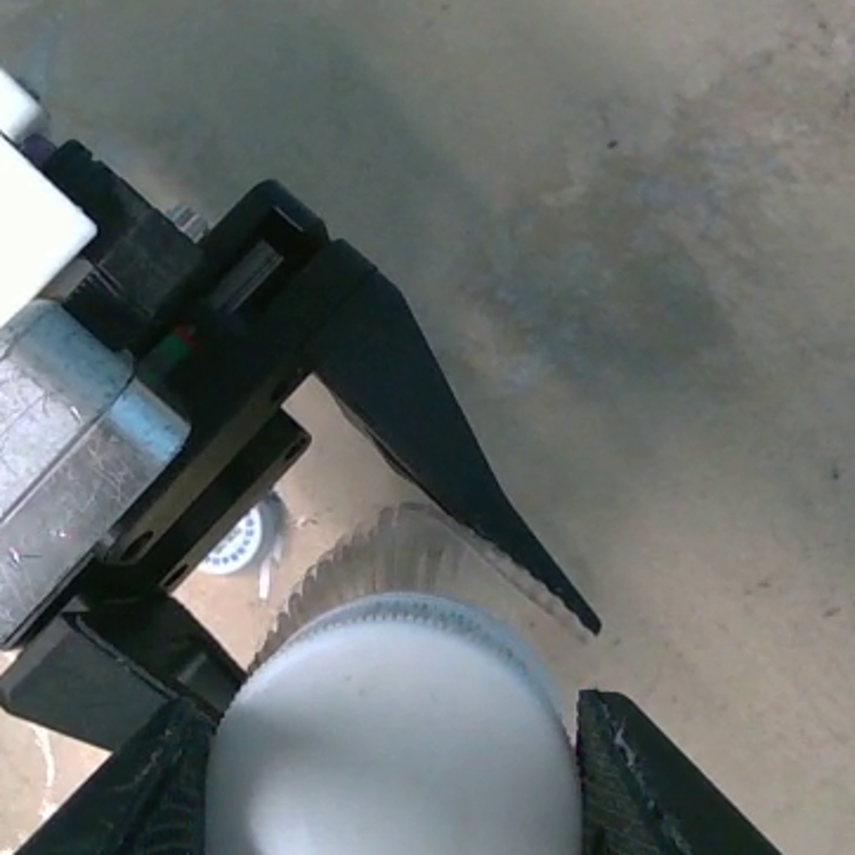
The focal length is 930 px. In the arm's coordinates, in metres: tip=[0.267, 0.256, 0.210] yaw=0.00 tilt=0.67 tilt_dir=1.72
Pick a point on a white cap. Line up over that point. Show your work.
White cap: pixel (395, 842)
Going straight down, the gripper lands at: (397, 744)
Error right in the image ≈ 0.000 m
Error up in the image ≈ -0.008 m
Image right, in the arm's axes = (cos(yaw), sin(yaw)) = (cos(0.00), sin(0.00)) = (1.000, 0.000)
Image up, in the arm's axes = (-sin(yaw), cos(yaw)) = (0.000, 1.000)
Move = error right · image right + error up · image up = 0.000 · (1.000, 0.000) + (-0.008) · (0.000, 1.000) = (0.000, -0.008) m
Target = tip + move = (0.267, 0.256) + (0.000, -0.008) = (0.267, 0.248) m
Length of the move = √(0.000² + (-0.008)²) = 0.008 m
Lined up before the move (within 0.02 m)? 0.008 < 0.02, so yes
